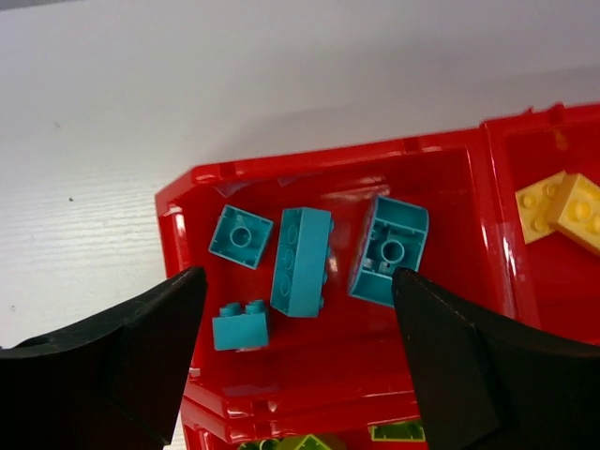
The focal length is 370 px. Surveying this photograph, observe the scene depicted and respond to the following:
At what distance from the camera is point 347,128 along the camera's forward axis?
254mm

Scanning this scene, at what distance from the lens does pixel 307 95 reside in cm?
25.6

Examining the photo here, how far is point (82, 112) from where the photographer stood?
10.18 inches

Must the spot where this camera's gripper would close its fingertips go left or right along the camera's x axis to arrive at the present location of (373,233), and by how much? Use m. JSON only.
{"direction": "right", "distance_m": 0.043}

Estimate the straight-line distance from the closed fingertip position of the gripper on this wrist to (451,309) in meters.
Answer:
0.07

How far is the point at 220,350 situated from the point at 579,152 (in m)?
0.24

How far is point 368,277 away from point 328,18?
185mm

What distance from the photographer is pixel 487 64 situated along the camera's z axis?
256 millimetres

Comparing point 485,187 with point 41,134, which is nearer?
point 485,187

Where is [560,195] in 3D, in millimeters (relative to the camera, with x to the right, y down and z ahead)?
(158, -17, 218)

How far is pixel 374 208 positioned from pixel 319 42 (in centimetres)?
13.2

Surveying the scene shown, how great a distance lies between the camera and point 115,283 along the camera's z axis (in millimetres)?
250

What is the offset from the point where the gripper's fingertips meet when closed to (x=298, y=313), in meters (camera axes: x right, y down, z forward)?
(0.001, 0.029, 0.056)

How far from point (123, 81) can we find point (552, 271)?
1.057ft

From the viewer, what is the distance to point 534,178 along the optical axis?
243 millimetres

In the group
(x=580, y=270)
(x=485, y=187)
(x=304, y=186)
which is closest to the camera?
(x=485, y=187)

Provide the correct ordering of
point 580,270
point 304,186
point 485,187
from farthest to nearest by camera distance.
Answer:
point 580,270
point 304,186
point 485,187

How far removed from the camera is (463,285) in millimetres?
194

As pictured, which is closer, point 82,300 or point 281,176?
point 281,176

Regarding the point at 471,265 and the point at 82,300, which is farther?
the point at 82,300

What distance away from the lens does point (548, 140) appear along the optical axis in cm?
18.6

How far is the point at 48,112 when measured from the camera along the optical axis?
0.850 feet

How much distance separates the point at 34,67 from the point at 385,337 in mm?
309

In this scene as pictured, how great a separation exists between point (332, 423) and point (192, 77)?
0.23 metres

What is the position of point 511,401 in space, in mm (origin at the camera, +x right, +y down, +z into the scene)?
(38, 31, 64)

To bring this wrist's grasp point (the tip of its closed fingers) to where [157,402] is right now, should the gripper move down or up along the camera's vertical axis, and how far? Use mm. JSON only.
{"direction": "down", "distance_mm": 29}

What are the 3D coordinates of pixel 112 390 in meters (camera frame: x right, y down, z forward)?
(-0.039, 0.036, 0.079)
